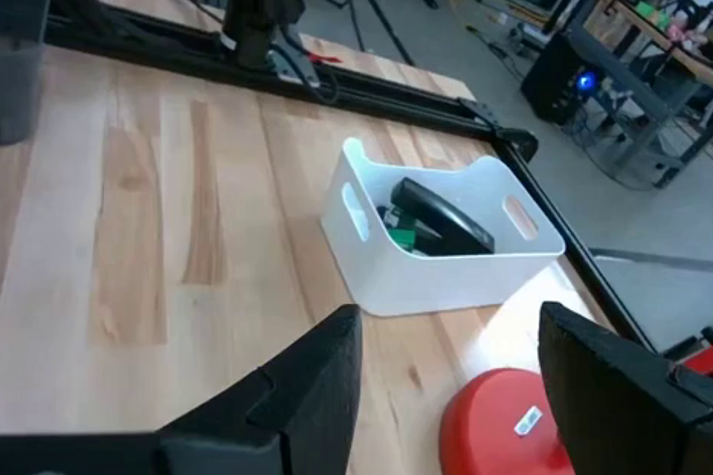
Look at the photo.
- Project the fingertip-to-white bin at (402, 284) vector onto the approach axis: how long is it?
- About 9.8 inches
- Measure the sideways offset of the white bin from the jaws.
- Left by 0.8 inches
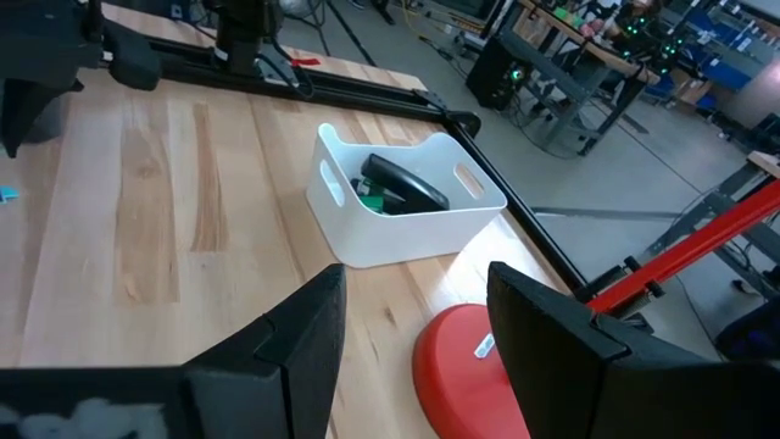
- Project the fingertip-to-white bin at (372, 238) vector onto the approach axis: how long is it?
- About 9.3 inches
- Measure the sideways offset of the white bin from the jaws.
- Left by 1.0 inches
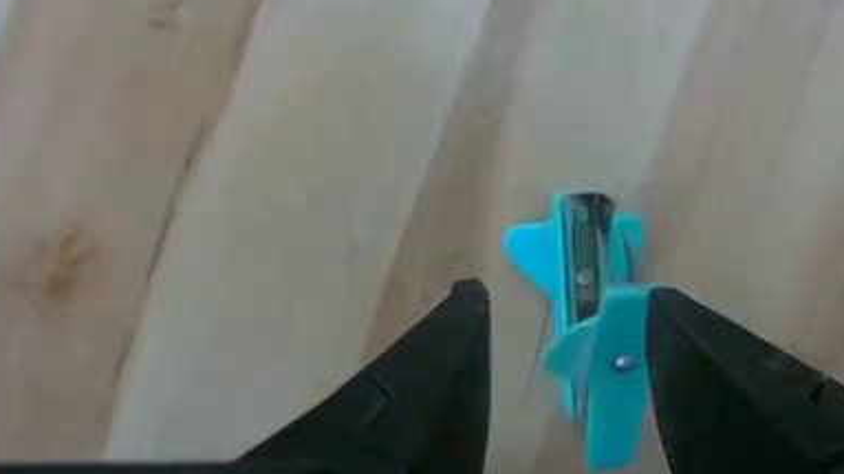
- Project the fingertip-to-teal staple remover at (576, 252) vector onto the approach axis: how long is it?
- About 1.5 inches
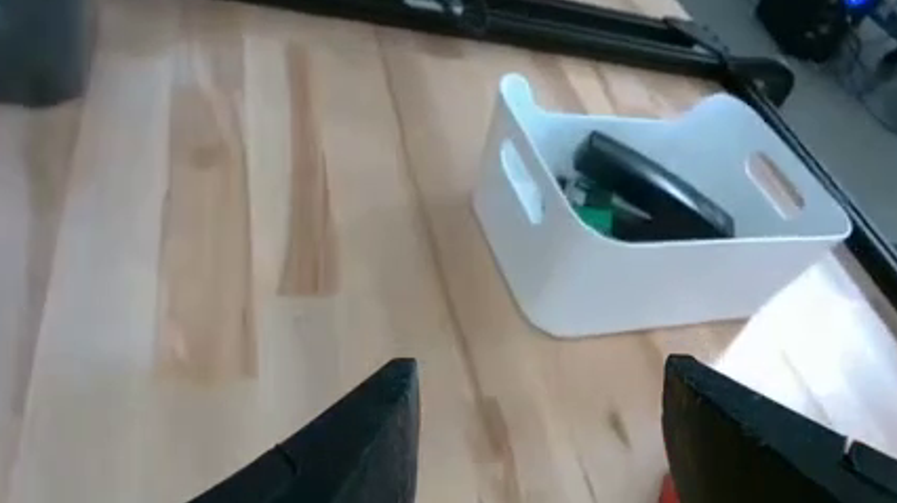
- Project the fingertip-to-white bin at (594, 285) vector onto the approach axis: how long is it?
- About 8.8 inches
